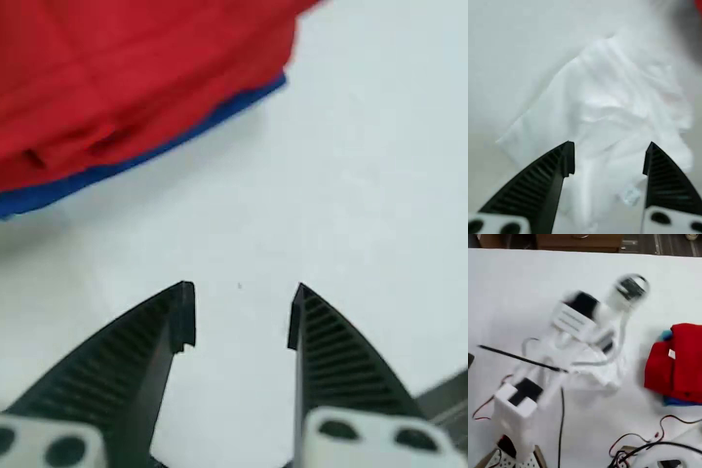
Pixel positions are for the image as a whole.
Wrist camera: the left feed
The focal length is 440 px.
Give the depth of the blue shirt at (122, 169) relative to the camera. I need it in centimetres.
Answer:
17 cm
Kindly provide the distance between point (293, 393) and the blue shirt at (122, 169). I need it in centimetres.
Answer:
15 cm
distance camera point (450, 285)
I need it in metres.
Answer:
0.24 m
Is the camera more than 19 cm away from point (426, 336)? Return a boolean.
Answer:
True
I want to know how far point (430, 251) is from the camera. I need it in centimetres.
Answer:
24 cm
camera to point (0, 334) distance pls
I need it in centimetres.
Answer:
20 cm
